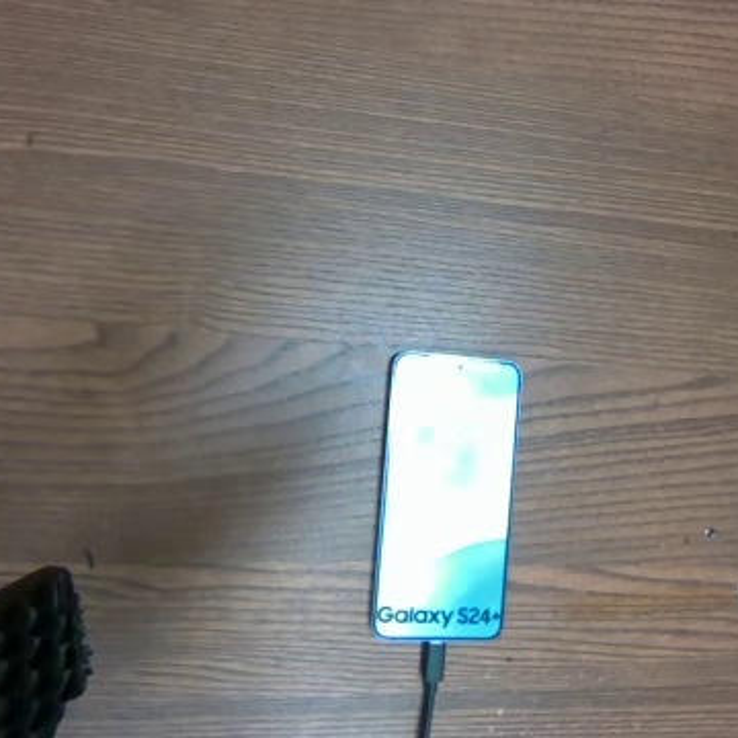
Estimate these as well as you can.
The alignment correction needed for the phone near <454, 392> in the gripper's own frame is 2.8 centimetres to the right and 10.4 centimetres down.
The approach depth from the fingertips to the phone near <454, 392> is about 26.0 centimetres.
